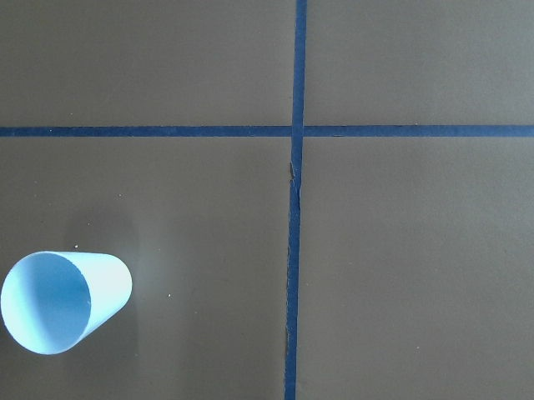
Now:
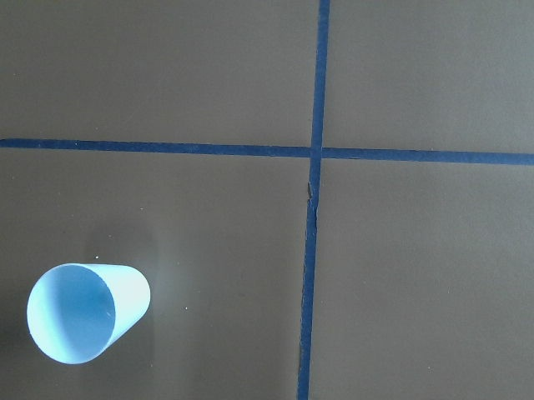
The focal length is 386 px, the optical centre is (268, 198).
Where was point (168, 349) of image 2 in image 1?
[152, 337]
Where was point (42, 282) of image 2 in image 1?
[16, 270]
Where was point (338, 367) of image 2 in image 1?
[325, 350]
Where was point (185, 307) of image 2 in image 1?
[168, 295]
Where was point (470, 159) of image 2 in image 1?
[456, 133]
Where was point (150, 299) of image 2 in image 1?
[132, 287]
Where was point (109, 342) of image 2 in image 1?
[86, 330]
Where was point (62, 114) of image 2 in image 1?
[36, 100]
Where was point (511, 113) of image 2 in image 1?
[498, 84]
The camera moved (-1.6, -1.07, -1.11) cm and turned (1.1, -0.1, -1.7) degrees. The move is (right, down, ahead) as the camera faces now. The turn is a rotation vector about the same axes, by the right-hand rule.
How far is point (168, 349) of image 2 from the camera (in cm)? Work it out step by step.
In image 1: (152, 337)
Lens distortion: small
Without the rotation = (152, 337) rotated by (-1.1, 0.1, 1.7) degrees = (148, 342)
Shift in x = 148 − 168 = -20 px
Pixels from centre = 148 − 268 = -120 px
Depth = (focal length × move right − pixels from centre × move ahead) ÷ shift = (386 × (-1.6) − (-120) × (-1.11)) ÷ (-20) = (-617.6 − 133.2) ÷ (-20) = -750.8 ÷ (-20) = 37.5 cm
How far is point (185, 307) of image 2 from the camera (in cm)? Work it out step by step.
In image 1: (168, 295)
Lens distortion: small
Without the rotation = (168, 295) rotated by (-1.1, 0.1, 1.7) degrees = (165, 300)
Shift in x = 165 − 185 = -20 px
Pixels from centre = 165 − 268 = -103 px
Depth = (focal length × move right − pixels from centre × move ahead) ÷ shift = (386 × (-1.6) − (-103) × (-1.11)) ÷ (-20) = (-617.6 − 114.33) ÷ (-20) = -731.93 ÷ (-20) = 36.6 cm
